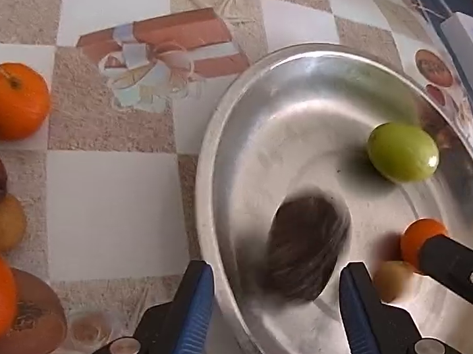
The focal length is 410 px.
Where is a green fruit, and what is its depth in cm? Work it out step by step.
Location: (402, 151)
Endpoints: (402, 124), (402, 181)
Span in pixels = 181 − 124 = 57 px
Real span ≈ 3.7 cm
Depth = focal length × real span / span in pixels = 410 × 3.7 / 57 = 26.6 cm
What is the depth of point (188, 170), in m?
0.20
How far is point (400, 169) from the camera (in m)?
0.24
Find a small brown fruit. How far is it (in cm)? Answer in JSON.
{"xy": [0, 226], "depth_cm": 12.8}
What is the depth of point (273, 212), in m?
0.21
